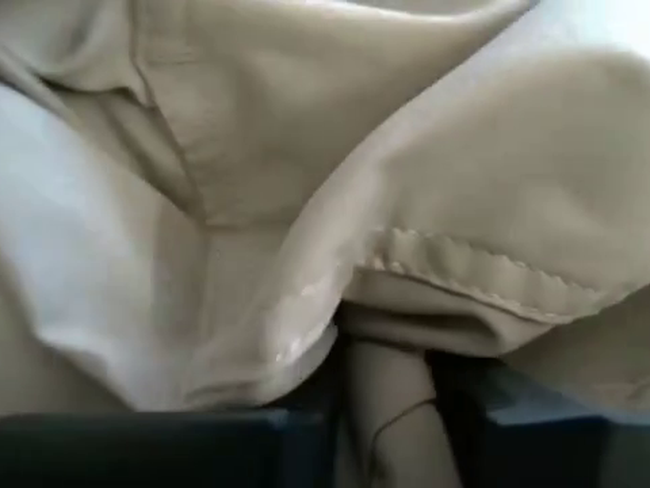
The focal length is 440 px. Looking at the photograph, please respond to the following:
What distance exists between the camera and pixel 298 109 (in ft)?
0.369

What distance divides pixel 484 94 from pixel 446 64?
30 millimetres

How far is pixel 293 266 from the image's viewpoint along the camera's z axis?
3.08 inches

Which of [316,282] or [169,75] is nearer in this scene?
[316,282]

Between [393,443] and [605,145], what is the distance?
66 millimetres

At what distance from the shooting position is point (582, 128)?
0.080 meters

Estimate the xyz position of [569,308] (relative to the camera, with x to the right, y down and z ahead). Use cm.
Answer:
(4.5, 1.2, 8.0)

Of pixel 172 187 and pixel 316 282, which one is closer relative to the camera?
pixel 316 282

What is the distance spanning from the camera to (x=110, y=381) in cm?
10.0

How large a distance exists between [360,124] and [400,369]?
6.2 centimetres

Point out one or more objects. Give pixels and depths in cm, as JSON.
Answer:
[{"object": "stitched hem", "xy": [473, 271], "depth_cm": 8.0}, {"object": "beige garment", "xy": [385, 387], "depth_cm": 8.3}]

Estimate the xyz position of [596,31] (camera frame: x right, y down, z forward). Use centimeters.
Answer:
(5.1, -4.0, 8.2)

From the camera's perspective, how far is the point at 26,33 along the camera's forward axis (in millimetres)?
116

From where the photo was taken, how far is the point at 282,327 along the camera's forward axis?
0.075 m

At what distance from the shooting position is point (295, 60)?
0.360ft

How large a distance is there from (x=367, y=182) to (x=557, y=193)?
0.116 ft

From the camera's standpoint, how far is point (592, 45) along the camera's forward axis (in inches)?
3.09
